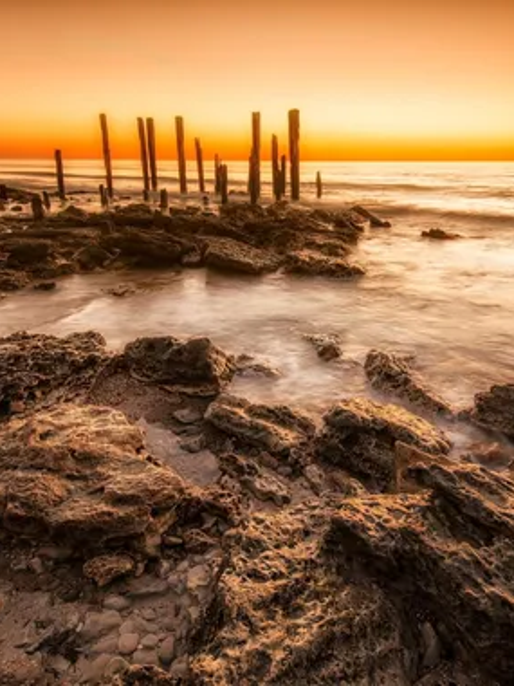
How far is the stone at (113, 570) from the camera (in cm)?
260.4
